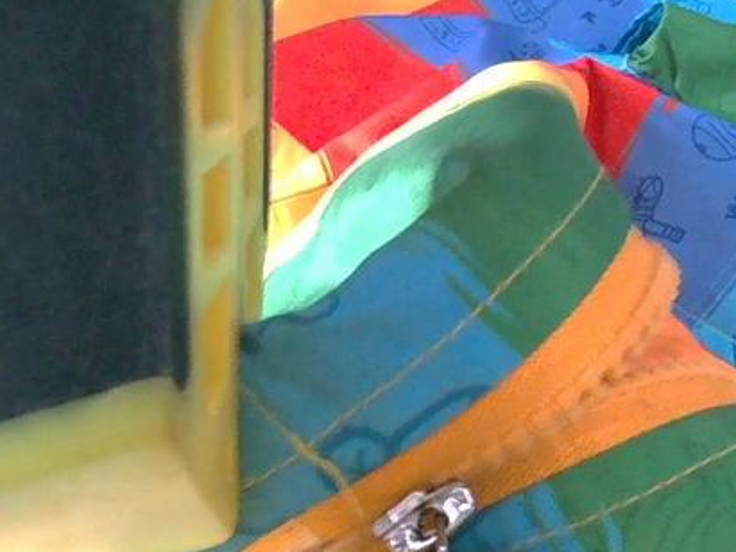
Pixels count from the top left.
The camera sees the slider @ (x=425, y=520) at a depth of 8.2 cm.
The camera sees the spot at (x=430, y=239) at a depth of 8.1 cm.
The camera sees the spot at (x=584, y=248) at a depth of 8.5 cm.
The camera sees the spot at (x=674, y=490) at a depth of 8.7 cm.
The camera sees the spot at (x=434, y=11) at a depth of 29.9 cm.
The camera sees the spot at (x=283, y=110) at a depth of 26.4 cm.
